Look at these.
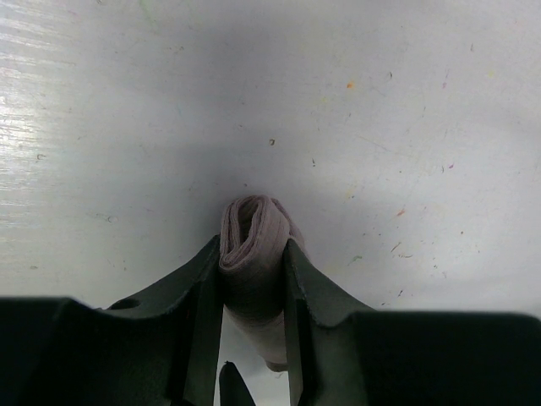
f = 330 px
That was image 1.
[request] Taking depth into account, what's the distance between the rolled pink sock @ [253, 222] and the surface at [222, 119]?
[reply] about 1.7 inches
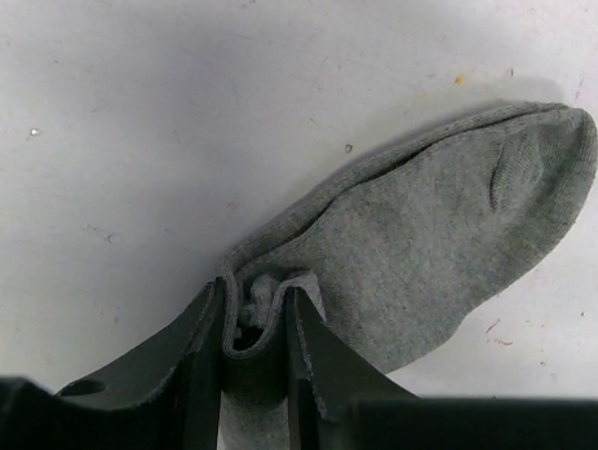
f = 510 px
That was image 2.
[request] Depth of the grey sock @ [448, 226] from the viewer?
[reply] about 7.2 inches
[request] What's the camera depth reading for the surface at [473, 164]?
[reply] about 6.9 inches
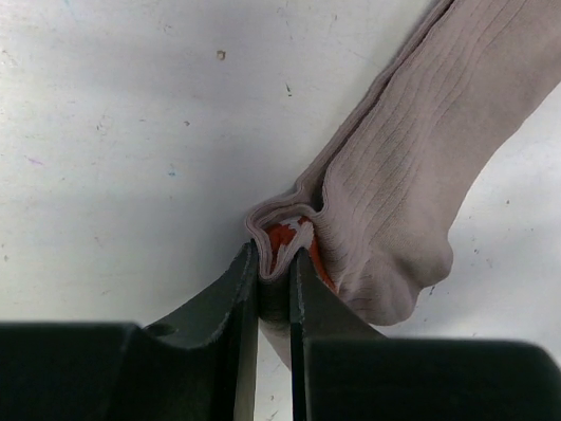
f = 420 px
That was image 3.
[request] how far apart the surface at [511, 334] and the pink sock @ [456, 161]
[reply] about 7.2 inches
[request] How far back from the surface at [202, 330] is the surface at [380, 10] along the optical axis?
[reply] about 2.5 inches
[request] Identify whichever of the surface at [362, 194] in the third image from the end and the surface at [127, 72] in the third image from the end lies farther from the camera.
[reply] the surface at [362, 194] in the third image from the end
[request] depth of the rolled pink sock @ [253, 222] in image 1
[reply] about 5.3 inches
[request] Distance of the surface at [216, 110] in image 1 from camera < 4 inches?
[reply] no
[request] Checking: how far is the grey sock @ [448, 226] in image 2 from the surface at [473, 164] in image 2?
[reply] about 0.9 inches
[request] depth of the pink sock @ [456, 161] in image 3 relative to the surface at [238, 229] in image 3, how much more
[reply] about 1.2 inches
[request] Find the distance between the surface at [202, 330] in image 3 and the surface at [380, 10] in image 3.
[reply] about 4.7 inches
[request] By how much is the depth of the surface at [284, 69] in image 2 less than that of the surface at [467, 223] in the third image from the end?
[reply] 4.0 inches
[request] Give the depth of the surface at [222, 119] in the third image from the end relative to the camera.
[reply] about 5.3 inches
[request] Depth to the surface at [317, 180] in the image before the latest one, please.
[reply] about 6.2 inches
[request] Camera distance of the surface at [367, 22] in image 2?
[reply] about 5.7 inches
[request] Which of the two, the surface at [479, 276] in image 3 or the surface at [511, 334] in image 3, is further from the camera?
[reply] the surface at [511, 334] in image 3
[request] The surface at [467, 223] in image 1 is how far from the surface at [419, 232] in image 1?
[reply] about 1.9 inches
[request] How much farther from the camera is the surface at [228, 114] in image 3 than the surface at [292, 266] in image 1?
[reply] 1.0 inches
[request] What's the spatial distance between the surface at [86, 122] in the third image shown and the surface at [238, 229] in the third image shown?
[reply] about 2.5 inches
